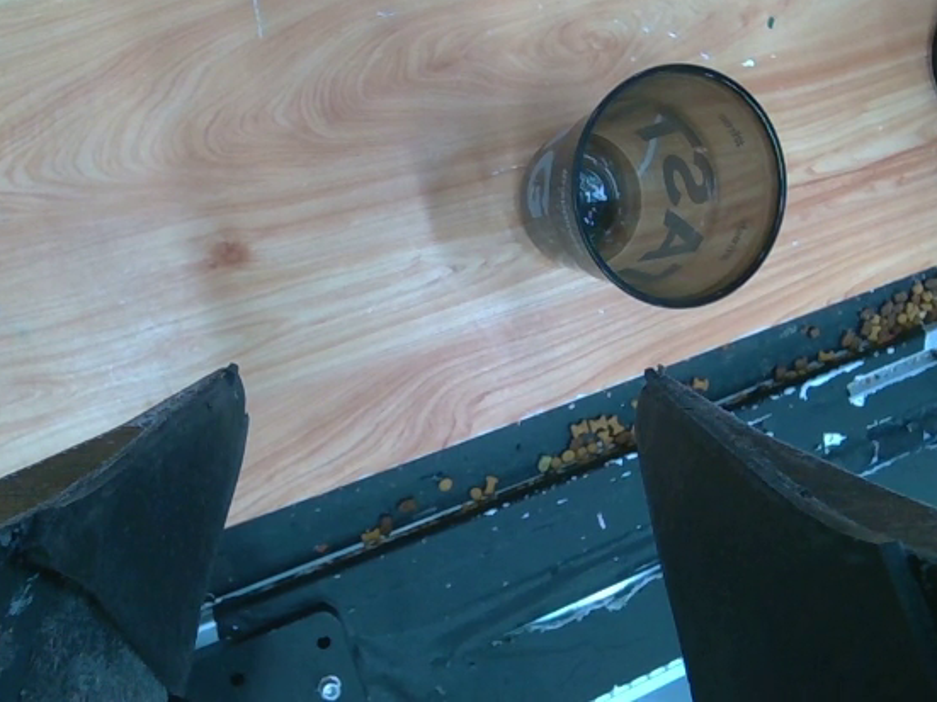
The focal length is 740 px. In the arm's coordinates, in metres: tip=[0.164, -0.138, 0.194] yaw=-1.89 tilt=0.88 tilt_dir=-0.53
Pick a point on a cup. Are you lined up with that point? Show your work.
Cup: pixel (652, 204)
Where the gripper would land if lowered straight down: (336, 322)
Gap right in the image: about 0.146 m
Gap up in the image: about 0.057 m
Image right, in the arm's axes = (cos(yaw), sin(yaw)) = (cos(-1.89), sin(-1.89)) = (-0.314, -0.949)
Image up, in the arm's axes = (-sin(yaw), cos(yaw)) = (0.949, -0.314)
Move = gap right * image right + gap up * image up = 0.146 * (-0.314, -0.949) + 0.057 * (0.949, -0.314) = (0.008, -0.156) m
New position = tip + move = (0.164, -0.138) + (0.008, -0.156) = (0.172, -0.294) m
Length of the move = sqrt(0.008^2 + (-0.156)^2) = 0.156 m
Lined up (within 0.02 m)? 0.156 >= 0.02, so no
